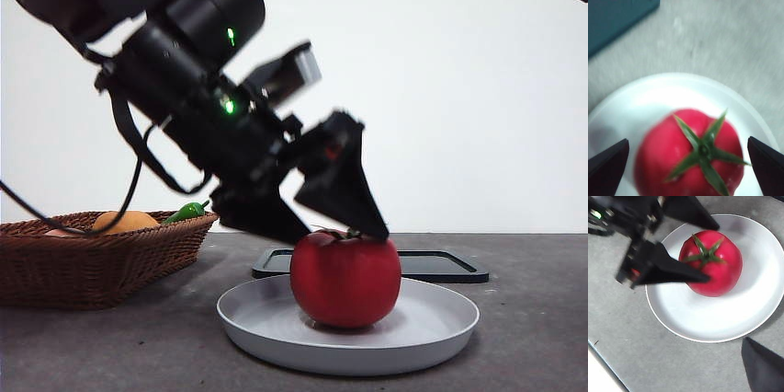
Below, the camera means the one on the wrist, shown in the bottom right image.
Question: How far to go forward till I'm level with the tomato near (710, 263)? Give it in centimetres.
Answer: 18.0 cm

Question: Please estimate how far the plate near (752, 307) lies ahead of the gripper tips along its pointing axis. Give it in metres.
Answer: 0.196 m

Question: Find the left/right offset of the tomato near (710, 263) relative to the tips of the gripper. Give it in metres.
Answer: Right by 0.054 m

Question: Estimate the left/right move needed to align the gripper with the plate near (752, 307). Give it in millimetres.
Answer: Right by 112 mm

